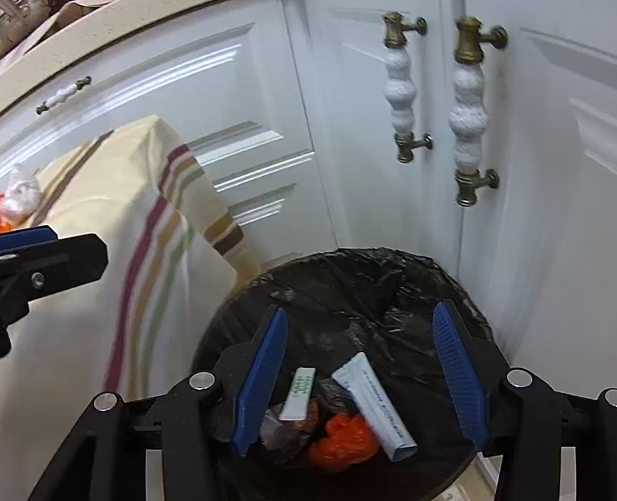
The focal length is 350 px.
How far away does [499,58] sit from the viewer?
0.145 m

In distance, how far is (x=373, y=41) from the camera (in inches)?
11.24

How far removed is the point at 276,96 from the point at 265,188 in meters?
0.180

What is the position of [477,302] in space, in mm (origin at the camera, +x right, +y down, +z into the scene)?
(150, 49, 284)

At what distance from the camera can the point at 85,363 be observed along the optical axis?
16.2 centimetres

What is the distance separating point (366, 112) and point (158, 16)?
0.350 meters

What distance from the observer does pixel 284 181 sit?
65.9 centimetres

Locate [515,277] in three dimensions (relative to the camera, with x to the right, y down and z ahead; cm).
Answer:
(14.4, 2.1, 21.3)

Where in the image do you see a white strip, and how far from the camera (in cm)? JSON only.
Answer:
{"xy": [297, 394], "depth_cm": 32.0}

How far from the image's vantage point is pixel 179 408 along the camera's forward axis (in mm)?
71

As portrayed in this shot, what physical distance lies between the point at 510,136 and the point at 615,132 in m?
0.075

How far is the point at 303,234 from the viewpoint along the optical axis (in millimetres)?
755

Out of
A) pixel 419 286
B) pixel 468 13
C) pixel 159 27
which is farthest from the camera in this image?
pixel 159 27

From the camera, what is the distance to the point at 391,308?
0.376 meters

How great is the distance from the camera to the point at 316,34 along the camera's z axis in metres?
0.457

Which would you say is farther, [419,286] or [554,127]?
[419,286]

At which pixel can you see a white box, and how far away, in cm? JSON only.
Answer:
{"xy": [375, 404], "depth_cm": 29.9}

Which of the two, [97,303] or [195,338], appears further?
[195,338]

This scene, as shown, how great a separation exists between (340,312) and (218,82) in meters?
0.408

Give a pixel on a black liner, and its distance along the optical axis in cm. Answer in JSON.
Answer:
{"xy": [354, 283], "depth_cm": 37.7}
